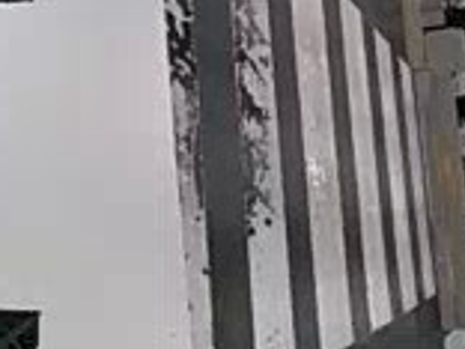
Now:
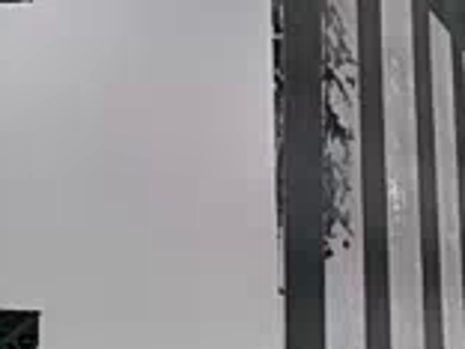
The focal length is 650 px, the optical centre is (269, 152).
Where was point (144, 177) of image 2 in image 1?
[37, 155]
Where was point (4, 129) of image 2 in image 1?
out of view
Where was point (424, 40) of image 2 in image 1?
[335, 19]
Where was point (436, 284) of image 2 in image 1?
[359, 255]
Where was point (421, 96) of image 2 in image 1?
[335, 74]
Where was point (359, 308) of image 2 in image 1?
[284, 283]
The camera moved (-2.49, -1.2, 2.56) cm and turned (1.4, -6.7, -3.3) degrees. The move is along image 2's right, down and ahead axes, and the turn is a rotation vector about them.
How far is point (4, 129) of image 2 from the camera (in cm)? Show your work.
Same point in image 1: out of view, so can't triangulate
Depth ≈ 37.1 cm
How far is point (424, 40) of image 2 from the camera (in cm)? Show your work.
Same point in image 1: (335, 19)
Lens distortion: small
Without the rotation = (335, 19) rotated by (-1.4, 6.7, 3.3) degrees = (420, 39)
Parallax in x = 420 - 424 = -4 px, too small to triangulate
Depth ≈ 408.3 cm
